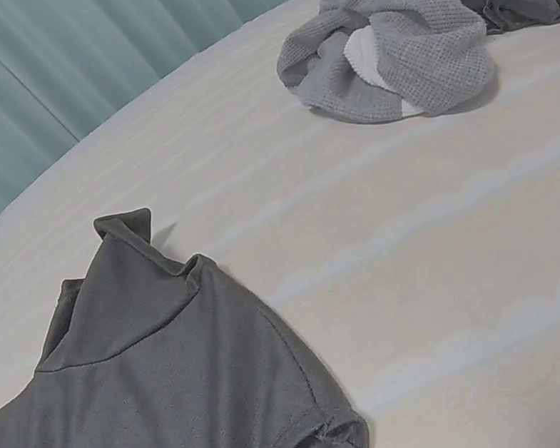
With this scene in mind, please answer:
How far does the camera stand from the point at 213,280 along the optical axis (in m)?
0.214

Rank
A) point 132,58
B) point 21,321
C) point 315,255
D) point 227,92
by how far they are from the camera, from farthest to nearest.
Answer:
1. point 132,58
2. point 227,92
3. point 21,321
4. point 315,255

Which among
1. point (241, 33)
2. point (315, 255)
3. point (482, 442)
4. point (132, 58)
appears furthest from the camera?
point (132, 58)

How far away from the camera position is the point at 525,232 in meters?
0.166

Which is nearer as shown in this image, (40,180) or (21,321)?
(21,321)

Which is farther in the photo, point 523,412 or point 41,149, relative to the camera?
point 41,149

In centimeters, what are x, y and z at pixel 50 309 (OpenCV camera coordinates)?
(-24.0, 7.8, 33.5)

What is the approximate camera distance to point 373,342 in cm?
15.5

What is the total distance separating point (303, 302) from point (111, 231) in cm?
14.5

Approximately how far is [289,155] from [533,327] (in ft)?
0.727

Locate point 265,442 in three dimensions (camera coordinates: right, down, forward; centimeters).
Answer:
(-0.3, 8.6, 13.0)

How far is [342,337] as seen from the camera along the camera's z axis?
6.45 inches

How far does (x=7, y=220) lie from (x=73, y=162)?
0.350 meters

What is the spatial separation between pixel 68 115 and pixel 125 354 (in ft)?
4.843

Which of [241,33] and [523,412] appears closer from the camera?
[523,412]

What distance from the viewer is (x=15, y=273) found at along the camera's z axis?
51.0 cm

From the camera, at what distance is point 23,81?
1.275 m

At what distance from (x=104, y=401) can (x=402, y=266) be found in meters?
0.189

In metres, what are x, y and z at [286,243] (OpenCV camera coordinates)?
(0.004, 0.012, 0.231)

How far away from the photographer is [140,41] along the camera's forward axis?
1.305 m

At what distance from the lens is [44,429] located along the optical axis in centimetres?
19.1

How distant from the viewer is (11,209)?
43.48 inches

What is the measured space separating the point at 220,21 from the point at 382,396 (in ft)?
4.772
